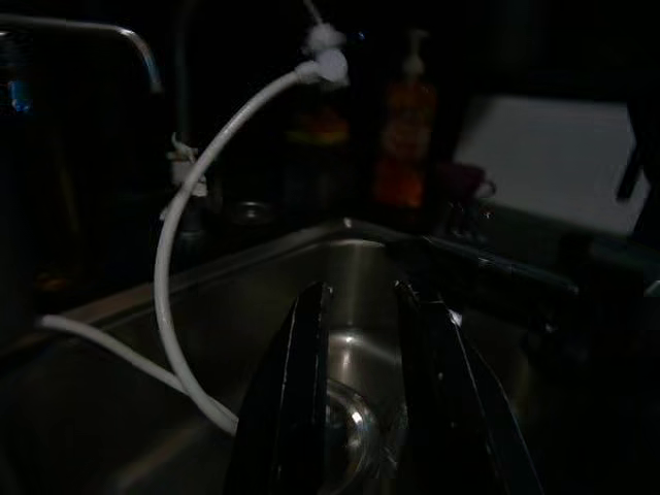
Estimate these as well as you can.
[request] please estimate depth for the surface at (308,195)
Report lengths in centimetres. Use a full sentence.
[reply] The camera is separated from the surface at (308,195) by 66.8 centimetres.
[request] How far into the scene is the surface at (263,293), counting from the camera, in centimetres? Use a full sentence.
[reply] The surface at (263,293) is at a depth of 55.4 centimetres.
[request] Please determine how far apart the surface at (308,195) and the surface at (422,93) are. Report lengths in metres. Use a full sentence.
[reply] The actual distance between the surface at (308,195) and the surface at (422,93) is close to 0.242 metres.
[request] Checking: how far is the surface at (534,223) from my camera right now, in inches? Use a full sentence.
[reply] The surface at (534,223) is at a depth of 27.6 inches.
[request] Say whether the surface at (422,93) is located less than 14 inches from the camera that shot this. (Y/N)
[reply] N.
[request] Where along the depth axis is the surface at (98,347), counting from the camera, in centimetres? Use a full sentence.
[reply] The distance from the camera to the surface at (98,347) is 39.0 centimetres.
